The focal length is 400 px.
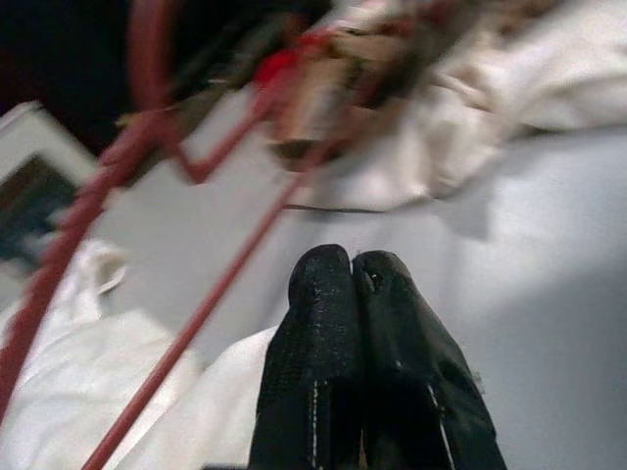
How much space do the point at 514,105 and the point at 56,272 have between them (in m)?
0.23

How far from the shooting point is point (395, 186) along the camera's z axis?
9.29 inches

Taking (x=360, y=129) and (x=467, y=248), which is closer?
(x=467, y=248)

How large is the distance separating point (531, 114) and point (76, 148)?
102.8 cm

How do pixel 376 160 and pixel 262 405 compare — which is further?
pixel 376 160

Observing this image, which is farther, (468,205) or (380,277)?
(468,205)

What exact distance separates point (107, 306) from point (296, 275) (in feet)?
1.12

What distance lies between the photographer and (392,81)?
0.28m

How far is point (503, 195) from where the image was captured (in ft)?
0.65

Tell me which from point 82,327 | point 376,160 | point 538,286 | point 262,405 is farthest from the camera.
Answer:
point 82,327

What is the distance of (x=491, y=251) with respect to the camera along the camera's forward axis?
0.18 metres

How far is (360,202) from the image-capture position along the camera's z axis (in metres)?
0.26

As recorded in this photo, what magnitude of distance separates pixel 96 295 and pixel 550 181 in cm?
39.7

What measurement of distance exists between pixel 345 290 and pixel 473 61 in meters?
0.23

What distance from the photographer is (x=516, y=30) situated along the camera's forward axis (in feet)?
0.89

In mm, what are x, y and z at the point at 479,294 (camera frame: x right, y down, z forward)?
(69, 25, 167)

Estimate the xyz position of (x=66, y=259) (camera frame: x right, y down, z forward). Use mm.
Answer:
(-76, 7, 121)

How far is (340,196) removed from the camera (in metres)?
0.27

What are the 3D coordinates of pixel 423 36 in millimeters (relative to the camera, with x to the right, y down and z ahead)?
(78, -143, 283)

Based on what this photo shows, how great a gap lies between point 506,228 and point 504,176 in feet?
0.12

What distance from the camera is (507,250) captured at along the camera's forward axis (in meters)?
0.17

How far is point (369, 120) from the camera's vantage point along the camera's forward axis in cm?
27.7

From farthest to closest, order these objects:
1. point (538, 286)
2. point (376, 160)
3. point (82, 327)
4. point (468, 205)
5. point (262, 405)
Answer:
point (82, 327) > point (376, 160) > point (468, 205) > point (538, 286) > point (262, 405)
